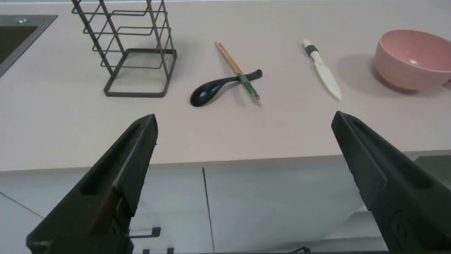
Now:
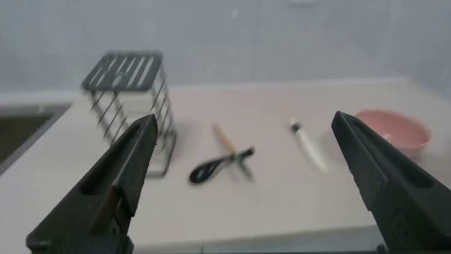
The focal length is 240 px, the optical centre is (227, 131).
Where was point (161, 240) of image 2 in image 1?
[161, 160]
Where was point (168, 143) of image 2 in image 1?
[167, 61]
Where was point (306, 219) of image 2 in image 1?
[313, 145]
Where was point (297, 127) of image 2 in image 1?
[311, 49]
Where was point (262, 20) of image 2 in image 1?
out of view
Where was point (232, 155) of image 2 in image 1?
[238, 77]
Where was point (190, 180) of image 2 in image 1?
[191, 102]
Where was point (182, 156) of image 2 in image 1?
[183, 76]
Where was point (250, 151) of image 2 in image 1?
[258, 74]
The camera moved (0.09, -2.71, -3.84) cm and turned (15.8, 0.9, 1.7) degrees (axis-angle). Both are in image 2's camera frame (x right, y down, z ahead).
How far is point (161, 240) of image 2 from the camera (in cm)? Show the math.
Same point in image 1: (161, 160)
Lens distortion: small
With the camera's turn undone = (161, 160) rotated by (-15.8, -0.9, -1.7) degrees = (154, 234)
Disparity in x = 154 - 161 = -7 px, too small to triangulate
Depth: about 36.8 cm
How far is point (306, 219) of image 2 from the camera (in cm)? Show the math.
Same point in image 1: (313, 145)
Lens distortion: small
With the camera's turn undone = (313, 145) rotated by (-15.8, -0.9, -1.7) degrees = (315, 211)
Disparity in x = 315 - 306 = 9 px, too small to triangulate
Depth: about 40.3 cm
